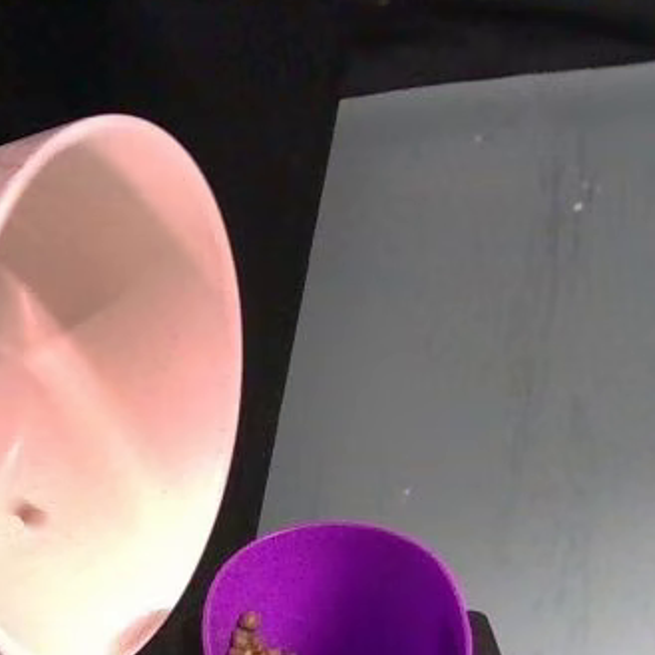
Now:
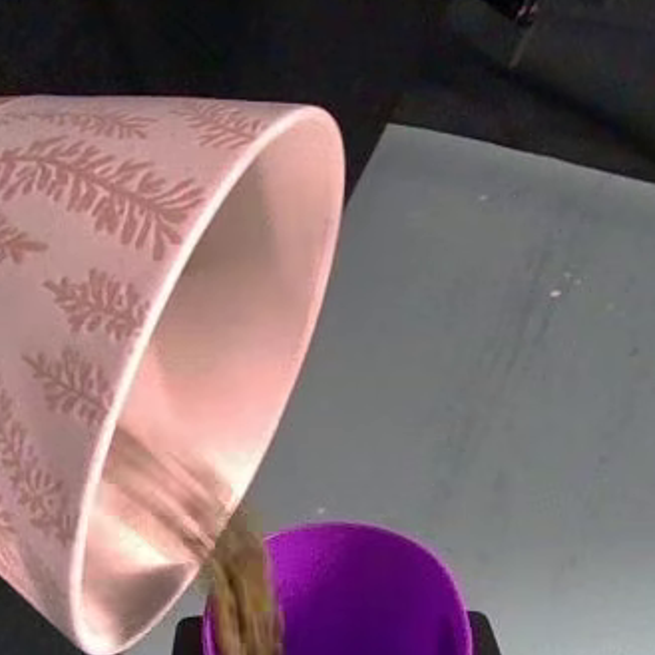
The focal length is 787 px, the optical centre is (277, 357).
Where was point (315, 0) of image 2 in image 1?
[194, 10]
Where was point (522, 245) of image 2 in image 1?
[530, 171]
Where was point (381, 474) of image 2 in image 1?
[455, 438]
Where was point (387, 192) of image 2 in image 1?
[381, 163]
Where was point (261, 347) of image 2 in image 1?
[195, 352]
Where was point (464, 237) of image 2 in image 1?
[470, 182]
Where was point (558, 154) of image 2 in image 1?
[534, 69]
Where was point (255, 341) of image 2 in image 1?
[188, 349]
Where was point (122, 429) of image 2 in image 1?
[85, 468]
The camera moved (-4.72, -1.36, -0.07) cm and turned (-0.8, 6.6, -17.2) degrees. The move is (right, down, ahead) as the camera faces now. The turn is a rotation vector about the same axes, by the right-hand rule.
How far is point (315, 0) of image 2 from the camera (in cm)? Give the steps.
Match in image 1: (194, 10)
Lens distortion: small
With the camera's turn undone = (194, 10) rotated by (0.8, -6.6, 17.2) degrees = (212, -30)
Parallax in x = 212 - 315 = -103 px
Pixels from centre = 212 - 277 = -65 px
Depth = (focal length * move right - pixels from centre * move ahead) / parallax = (787 * (-4.72) - (-65) * (-0.07)) / (-103) = (-3714.64 - 4.55) / (-103) = -3719.19 / (-103) = 36.1 cm
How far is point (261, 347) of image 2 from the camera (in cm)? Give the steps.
Match in image 1: (195, 352)
Lens distortion: small
With the camera's turn undone = (195, 352) rotated by (0.8, -6.6, 17.2) degrees = (110, 303)
Parallax in x = 110 - 261 = -151 px
Pixels from centre = 110 - 277 = -167 px
Depth = (focal length * move right - pixels from centre * move ahead) / parallax = (787 * (-4.72) - (-167) * (-0.07)) / (-151) = (-3714.64 - 11.69) / (-151) = -3726.33 / (-151) = 24.7 cm
